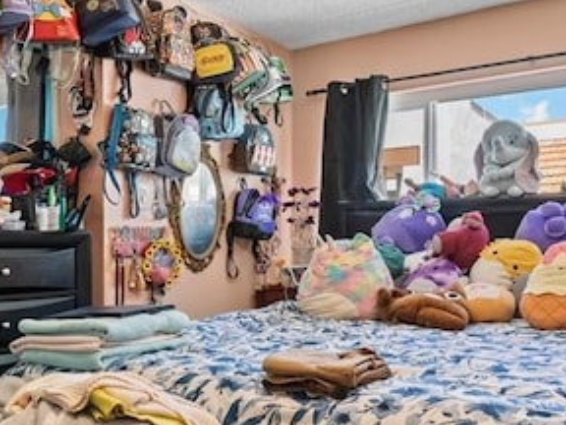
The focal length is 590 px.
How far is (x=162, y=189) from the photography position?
3282 mm

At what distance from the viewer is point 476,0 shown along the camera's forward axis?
3460mm

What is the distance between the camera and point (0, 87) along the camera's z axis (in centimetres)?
317

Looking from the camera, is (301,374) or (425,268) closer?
(301,374)

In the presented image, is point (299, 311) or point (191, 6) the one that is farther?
point (191, 6)

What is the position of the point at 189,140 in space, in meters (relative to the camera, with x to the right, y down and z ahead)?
(-0.50, -0.38, 3.23)

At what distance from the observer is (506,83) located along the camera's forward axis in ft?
11.7

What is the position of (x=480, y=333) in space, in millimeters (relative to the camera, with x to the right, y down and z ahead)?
(675, 416, 1976)

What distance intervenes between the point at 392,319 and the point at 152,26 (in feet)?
6.33

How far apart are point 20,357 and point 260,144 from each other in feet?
7.64

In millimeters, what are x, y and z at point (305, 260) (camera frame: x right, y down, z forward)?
(162, 350, 4151)

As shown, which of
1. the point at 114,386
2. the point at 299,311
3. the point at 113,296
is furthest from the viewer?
the point at 113,296

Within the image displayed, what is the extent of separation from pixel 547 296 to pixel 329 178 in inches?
79.7

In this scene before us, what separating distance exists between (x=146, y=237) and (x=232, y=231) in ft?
2.29

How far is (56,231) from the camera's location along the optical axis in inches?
98.9

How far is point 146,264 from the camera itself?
123 inches

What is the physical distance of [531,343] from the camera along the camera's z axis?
5.80 ft

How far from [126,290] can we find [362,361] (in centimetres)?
196

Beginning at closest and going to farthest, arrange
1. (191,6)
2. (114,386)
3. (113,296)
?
(114,386) < (113,296) < (191,6)

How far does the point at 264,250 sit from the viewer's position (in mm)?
3987

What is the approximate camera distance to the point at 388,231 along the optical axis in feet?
10.1

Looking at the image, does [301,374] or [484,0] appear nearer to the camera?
[301,374]

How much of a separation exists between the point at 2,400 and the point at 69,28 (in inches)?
64.8
